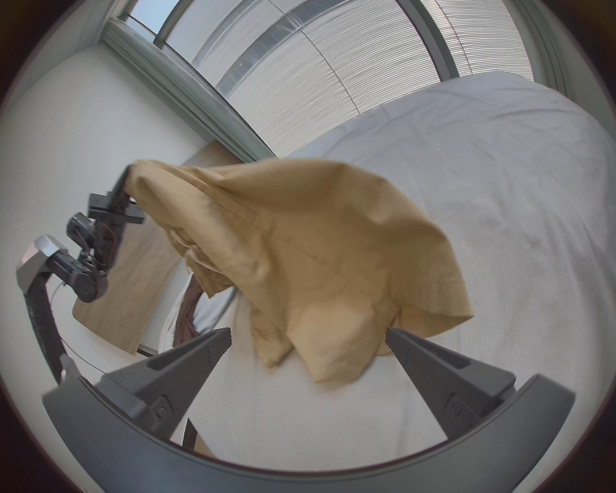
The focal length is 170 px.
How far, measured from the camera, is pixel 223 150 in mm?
1161

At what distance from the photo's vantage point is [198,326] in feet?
1.286

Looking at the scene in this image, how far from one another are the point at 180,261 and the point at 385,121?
119.9 cm

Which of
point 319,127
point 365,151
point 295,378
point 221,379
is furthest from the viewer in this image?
point 319,127

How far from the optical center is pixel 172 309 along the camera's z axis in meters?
0.639

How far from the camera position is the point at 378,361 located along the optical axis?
0.491ft

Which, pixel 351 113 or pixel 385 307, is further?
pixel 351 113

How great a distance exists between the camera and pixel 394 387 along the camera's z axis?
122 millimetres

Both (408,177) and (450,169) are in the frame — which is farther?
(408,177)

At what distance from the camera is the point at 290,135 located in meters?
1.117

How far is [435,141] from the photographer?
0.282m

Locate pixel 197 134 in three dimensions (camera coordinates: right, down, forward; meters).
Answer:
(-0.919, -0.932, 1.058)

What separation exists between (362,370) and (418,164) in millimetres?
368

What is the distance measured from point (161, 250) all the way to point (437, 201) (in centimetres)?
111.9

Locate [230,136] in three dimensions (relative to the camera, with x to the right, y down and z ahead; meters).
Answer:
(-0.587, -0.842, 1.058)

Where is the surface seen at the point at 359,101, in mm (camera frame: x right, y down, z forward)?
(342, -945, 838)

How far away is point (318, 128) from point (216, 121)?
2.489 ft

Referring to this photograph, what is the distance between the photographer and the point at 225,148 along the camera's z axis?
117.1 cm

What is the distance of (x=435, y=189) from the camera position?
0.221m

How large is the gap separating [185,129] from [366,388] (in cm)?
174.4

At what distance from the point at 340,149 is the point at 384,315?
0.612 meters

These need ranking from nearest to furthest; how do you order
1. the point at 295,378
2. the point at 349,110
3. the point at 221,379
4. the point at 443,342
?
the point at 443,342 < the point at 295,378 < the point at 221,379 < the point at 349,110

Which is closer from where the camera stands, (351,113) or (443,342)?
(443,342)
